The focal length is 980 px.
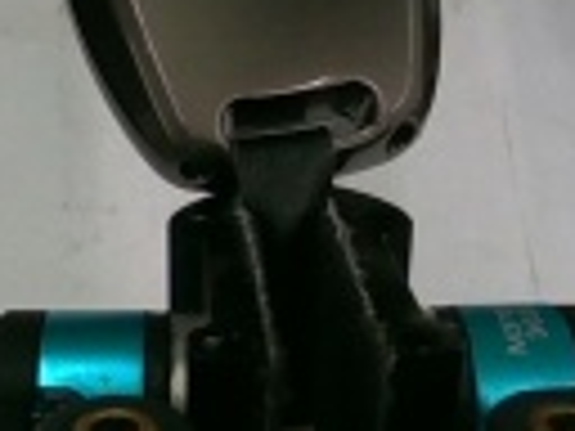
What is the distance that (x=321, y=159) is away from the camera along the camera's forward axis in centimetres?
9.0

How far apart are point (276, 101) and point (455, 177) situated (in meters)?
0.19

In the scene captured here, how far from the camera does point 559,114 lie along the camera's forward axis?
0.29 metres

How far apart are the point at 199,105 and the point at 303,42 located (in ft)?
0.04

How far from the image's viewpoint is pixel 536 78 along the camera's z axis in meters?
0.29

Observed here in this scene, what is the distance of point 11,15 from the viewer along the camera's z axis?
26.6 centimetres

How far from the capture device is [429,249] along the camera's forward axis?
0.26m

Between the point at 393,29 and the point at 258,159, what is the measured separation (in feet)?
0.06

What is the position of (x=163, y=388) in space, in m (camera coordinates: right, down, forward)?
(-0.011, 0.015, 0.083)

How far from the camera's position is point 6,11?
0.27m

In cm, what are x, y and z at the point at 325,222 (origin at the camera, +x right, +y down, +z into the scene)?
(0.3, 0.1, 9.2)

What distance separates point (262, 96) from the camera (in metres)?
0.09

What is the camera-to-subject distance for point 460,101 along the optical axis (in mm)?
284

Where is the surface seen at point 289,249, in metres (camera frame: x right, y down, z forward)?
(0.000, 0.003, 0.092)

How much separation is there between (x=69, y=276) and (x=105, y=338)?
156 mm

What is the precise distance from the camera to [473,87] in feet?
0.94
